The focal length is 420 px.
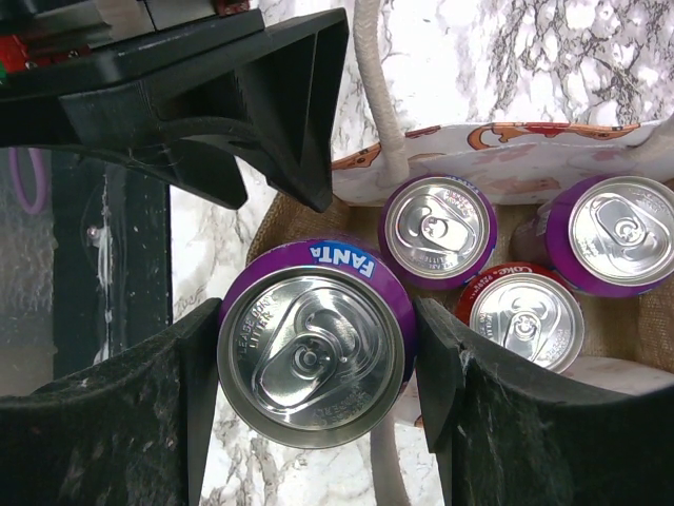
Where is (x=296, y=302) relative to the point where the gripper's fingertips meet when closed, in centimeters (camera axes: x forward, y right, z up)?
(-3.1, -0.5, 0.5)

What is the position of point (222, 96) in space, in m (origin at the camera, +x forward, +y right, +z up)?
(0.108, -0.030, 0.041)

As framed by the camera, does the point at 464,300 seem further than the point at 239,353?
Yes

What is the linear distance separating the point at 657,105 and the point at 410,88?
183 millimetres

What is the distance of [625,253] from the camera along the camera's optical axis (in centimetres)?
19.8

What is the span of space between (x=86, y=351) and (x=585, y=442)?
1.423ft

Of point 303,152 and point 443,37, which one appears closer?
point 303,152

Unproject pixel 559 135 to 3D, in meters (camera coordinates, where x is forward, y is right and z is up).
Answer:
(0.184, 0.099, 0.053)

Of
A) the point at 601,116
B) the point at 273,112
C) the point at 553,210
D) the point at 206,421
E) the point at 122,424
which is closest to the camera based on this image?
the point at 122,424

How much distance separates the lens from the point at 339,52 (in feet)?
0.504

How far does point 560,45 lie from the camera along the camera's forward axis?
320mm

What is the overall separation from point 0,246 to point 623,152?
1.719 ft

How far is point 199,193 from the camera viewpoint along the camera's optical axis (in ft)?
0.600

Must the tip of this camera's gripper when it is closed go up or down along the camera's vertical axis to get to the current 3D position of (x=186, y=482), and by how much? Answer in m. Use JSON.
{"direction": "down", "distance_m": 0.037}

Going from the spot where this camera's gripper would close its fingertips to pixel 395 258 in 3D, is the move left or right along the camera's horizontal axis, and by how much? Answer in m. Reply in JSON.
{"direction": "right", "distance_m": 0.037}

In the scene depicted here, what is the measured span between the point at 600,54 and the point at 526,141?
191 millimetres

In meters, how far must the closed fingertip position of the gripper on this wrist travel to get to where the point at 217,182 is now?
0.083

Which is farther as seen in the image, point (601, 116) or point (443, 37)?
point (443, 37)

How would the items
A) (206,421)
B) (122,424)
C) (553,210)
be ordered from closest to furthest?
(122,424)
(206,421)
(553,210)

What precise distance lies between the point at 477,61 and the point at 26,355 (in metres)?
0.491

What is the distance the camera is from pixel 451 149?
20.7 centimetres

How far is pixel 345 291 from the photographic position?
11.8cm

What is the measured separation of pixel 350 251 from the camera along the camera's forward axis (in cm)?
12.7

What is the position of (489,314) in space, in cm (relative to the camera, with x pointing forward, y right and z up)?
(20.9, 7.6, -3.0)

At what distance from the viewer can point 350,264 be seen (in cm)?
12.3

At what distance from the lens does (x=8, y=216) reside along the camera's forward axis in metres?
0.413
